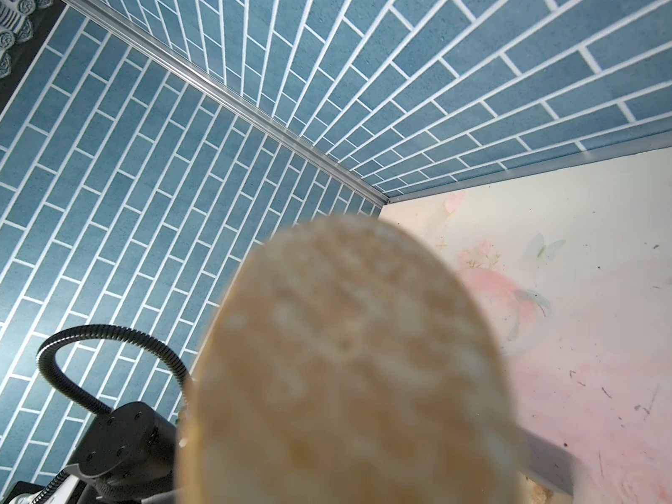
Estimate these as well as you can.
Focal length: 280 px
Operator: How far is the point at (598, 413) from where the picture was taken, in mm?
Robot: 243 mm.
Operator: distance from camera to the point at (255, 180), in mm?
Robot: 799 mm.
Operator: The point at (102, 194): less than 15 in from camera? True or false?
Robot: False.
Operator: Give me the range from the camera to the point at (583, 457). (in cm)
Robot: 23.9 cm.
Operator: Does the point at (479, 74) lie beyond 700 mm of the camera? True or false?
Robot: False.
